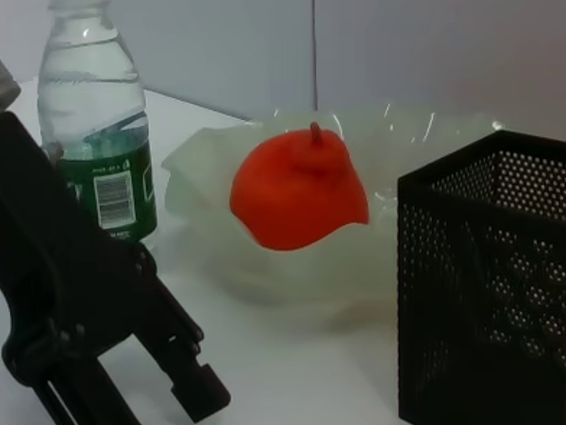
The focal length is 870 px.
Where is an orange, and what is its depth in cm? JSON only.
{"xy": [298, 190], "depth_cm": 50.0}
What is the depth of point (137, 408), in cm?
40.1
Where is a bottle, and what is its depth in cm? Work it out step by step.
Pixel: (94, 126)
Endpoints: (37, 109), (145, 99)
Size in the image = √((145 - 37)² + (109 - 99)²) = 108 px
Physical size ≈ 5.9 cm
Depth = focal length × physical size / size in the image = 870 × 5.9 / 108 = 47.5 cm
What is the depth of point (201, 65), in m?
0.816
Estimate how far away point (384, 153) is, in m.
0.587
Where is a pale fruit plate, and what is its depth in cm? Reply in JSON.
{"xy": [387, 140], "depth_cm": 58.8}
